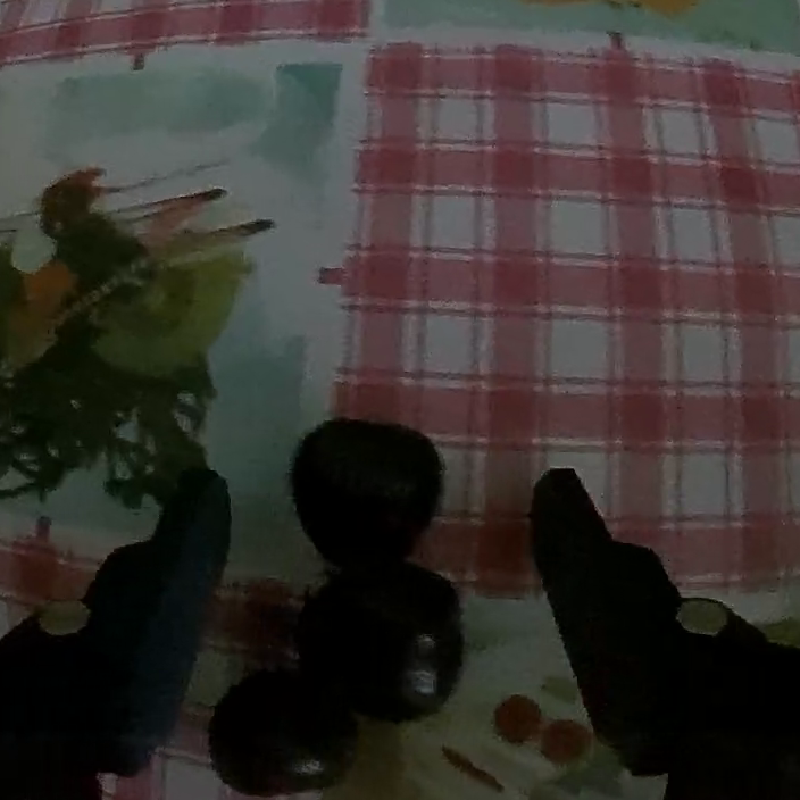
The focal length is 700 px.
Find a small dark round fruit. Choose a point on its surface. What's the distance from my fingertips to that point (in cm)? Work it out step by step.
Where the fingertips would meet: at (380, 498), depth: about 12.9 cm
Small dark round fruit: at (367, 481), depth: about 11.5 cm
Forward = object depth - fingertip depth = 11.5 - 12.9 = -1.4 cm
Right of the fingertips: about -0.2 cm
Down from the fingertips: about -0.7 cm
Total distance = sqrt(forward^2 + right^2 + down^2) = sqrt((-1.4)^2 + (-0.2)^2 + (-0.7)^2) = 1.6 cm
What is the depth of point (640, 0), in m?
0.159
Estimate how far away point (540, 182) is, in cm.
14.7
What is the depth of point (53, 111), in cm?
17.0
